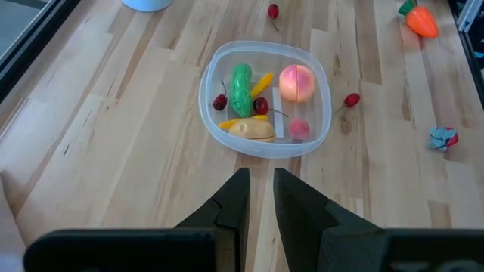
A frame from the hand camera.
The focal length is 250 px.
Query: Compared with the peach-coloured ball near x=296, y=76, is the carrot down or up in the picture?
Result: up
Query: To put the carrot at the green pepper, which way in the frame must it move? Answer with up or down.
Result: down
Query: The carrot is the target. Which way does the peach-coloured ball have to move in the image to reach it, right or left?
Result: right
Query: With the carrot as the goal, is the required motion of the green pepper to the left or to the right in the image?
Result: right
Query: Does the width of the peach-coloured ball fall short of 2 centimeters?
Result: No.
